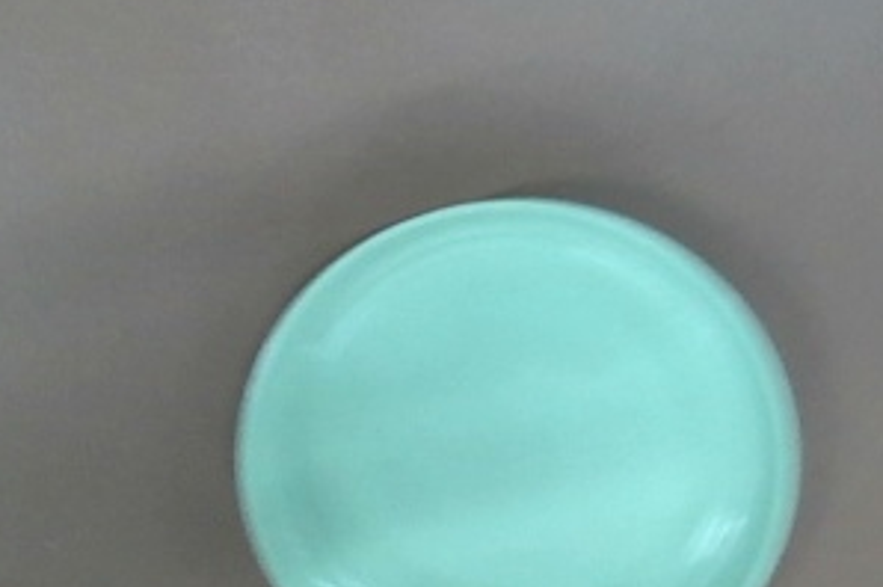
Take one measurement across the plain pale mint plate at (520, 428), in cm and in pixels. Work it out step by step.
Physical span ≈ 20.0 cm
Edge pixels: (238, 458), (798, 458)
Apparent span = 798 - 238 = 560 px
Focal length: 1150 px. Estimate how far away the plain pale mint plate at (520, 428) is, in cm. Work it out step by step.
Distance from the camera = focal length · physical span / apparent span = 1150 · 20.0 / 560 = 41.1 cm
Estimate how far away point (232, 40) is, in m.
0.399
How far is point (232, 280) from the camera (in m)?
0.420
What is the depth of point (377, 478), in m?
0.435
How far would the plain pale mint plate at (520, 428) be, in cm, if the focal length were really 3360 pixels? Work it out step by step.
Distance from the camera = focal length · physical span / apparent span = 3360 · 20.0 / 560 = 120.0 cm
